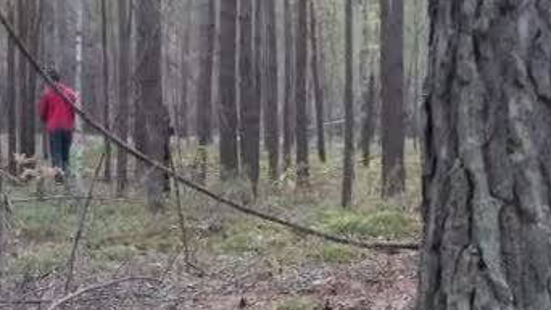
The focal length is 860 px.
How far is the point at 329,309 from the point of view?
4797mm

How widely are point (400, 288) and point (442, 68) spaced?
2777 mm

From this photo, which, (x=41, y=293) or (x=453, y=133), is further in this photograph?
(x=41, y=293)

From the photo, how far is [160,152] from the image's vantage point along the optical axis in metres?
10.8

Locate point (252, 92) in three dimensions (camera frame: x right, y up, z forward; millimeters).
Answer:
(-371, 1002, 13973)

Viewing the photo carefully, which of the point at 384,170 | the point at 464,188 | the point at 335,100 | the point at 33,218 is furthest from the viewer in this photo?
the point at 335,100

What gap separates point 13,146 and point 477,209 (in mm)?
16218

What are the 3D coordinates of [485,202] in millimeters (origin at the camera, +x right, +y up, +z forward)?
(630, -142, 2531)

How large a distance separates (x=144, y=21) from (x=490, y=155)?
28.7 ft

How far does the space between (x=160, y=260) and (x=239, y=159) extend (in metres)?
6.90

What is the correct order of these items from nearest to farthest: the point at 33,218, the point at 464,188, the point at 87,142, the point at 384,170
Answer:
1. the point at 464,188
2. the point at 33,218
3. the point at 384,170
4. the point at 87,142

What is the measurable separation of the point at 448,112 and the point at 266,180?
13.3m

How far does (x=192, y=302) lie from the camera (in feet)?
17.1

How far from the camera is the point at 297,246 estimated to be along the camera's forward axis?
7.55 meters

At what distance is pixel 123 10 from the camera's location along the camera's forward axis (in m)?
16.2

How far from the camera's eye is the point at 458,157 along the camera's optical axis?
2.60 meters

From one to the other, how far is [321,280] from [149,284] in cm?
115

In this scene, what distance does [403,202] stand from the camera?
1061 centimetres

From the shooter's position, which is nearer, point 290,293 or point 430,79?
point 430,79

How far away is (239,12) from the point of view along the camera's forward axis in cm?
1522

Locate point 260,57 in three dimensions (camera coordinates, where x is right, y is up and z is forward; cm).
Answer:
(-35, 228, 2025)

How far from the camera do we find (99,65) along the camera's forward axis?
32851 mm

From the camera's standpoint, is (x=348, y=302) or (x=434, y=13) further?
(x=348, y=302)
